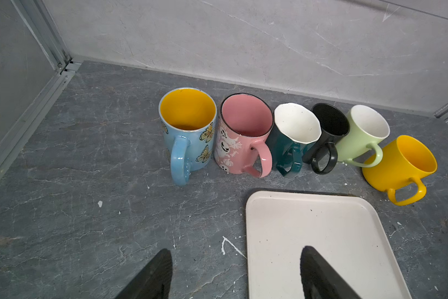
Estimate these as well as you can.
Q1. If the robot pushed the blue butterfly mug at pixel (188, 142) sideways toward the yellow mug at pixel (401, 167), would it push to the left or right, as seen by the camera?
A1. right

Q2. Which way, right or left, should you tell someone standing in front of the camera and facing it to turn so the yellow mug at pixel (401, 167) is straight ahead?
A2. left

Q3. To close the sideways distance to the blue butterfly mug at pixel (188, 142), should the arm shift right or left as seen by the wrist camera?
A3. left

